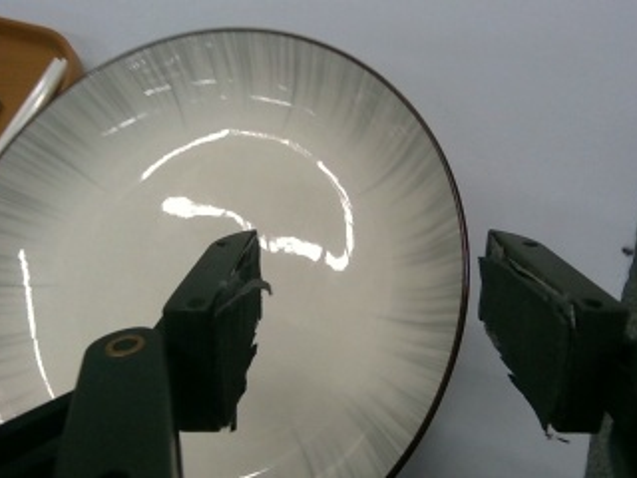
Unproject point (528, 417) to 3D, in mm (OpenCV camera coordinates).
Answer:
(67, 57, 134)

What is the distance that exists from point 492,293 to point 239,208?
0.10 metres

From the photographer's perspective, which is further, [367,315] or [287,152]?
[287,152]

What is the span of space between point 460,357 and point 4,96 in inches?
9.66

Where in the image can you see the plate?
[194, 249]

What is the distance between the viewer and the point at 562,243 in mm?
146

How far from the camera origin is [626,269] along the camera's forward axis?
0.456 feet

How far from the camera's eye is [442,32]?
182 mm

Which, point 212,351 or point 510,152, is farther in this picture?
point 510,152

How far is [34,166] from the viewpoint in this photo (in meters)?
0.17

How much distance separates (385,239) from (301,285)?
0.03 metres

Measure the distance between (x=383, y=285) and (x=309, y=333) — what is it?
1.18 inches

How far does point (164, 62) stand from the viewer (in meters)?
0.17

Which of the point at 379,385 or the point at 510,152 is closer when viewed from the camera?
the point at 379,385

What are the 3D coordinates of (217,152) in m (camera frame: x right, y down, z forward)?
(-0.041, -0.035, 0.178)

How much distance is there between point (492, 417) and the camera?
0.448ft

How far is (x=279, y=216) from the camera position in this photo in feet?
0.54

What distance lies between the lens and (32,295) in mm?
171
